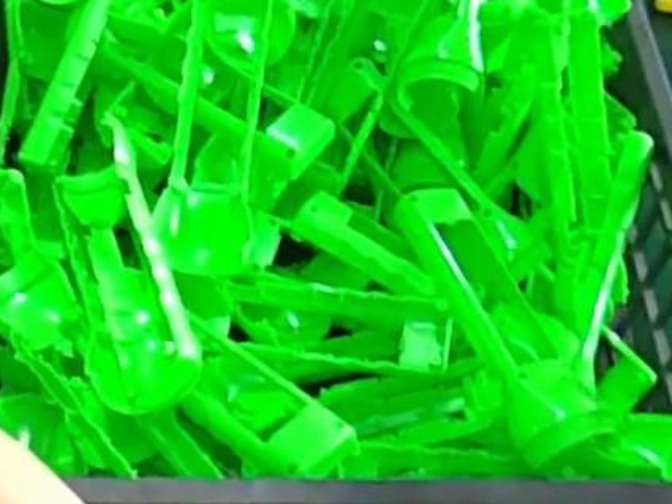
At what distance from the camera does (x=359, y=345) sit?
53.7cm

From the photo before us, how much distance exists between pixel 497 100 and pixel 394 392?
17.6cm

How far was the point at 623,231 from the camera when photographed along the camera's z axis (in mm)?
538

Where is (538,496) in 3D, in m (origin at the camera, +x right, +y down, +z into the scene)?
(0.083, 0.100, 0.401)

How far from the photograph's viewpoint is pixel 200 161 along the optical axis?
566mm

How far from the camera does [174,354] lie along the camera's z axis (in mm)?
433

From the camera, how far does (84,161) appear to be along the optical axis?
2.051 ft

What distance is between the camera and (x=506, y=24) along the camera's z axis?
55.1cm

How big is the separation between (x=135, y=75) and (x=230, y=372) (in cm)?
18.1

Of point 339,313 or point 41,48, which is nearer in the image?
point 339,313

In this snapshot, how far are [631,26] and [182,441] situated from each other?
1.157ft

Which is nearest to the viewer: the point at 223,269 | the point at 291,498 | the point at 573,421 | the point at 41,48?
the point at 291,498

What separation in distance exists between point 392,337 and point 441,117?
13.1cm

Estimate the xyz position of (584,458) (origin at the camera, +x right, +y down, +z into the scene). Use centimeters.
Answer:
(11.2, 9.4, 44.6)

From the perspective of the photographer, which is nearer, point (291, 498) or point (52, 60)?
point (291, 498)

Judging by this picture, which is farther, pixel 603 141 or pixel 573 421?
pixel 603 141

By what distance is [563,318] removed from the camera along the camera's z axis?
529 mm

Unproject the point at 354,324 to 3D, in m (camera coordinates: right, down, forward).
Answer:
(0.010, 0.039, 0.533)

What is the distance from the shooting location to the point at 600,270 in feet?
1.763

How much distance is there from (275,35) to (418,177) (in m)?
0.116

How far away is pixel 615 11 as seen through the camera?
591mm

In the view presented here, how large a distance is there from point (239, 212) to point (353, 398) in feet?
0.374

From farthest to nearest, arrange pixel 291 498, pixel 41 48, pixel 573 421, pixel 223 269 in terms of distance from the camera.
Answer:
pixel 41 48 → pixel 223 269 → pixel 573 421 → pixel 291 498
